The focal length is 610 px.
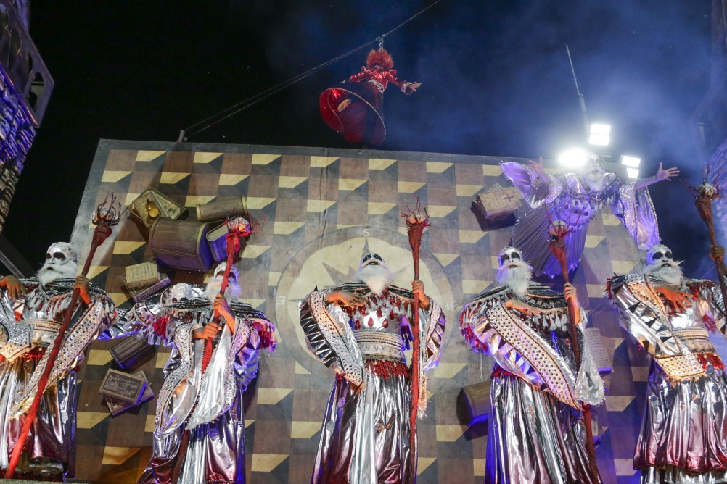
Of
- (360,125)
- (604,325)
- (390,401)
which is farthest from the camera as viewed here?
(360,125)

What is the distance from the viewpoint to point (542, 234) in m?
6.12

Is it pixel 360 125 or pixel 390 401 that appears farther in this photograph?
pixel 360 125

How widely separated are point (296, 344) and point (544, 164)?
3.38 meters

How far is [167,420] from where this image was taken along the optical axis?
14.7ft

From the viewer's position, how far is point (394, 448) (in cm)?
416

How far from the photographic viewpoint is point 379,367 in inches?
176

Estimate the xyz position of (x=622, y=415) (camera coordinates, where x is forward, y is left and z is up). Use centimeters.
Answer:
(554, -240, -160)

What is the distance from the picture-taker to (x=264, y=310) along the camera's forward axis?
597 centimetres

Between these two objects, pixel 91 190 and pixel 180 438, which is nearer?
pixel 180 438

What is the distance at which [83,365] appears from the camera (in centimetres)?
575

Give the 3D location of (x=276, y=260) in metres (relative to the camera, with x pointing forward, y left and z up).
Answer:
(6.27, 0.89, -0.19)

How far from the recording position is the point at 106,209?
6.53 metres

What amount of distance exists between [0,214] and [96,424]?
9.25 feet

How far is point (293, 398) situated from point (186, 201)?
250cm

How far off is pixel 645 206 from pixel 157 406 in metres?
4.79

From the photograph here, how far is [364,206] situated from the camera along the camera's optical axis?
21.7 ft

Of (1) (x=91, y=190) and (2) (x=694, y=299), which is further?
(1) (x=91, y=190)

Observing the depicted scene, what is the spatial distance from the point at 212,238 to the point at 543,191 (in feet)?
10.8

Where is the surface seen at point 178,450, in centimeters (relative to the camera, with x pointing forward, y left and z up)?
(441, 135, -152)

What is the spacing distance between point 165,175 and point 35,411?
326 centimetres

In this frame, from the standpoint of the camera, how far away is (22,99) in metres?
7.14

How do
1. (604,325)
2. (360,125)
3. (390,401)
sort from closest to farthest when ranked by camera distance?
(390,401), (604,325), (360,125)
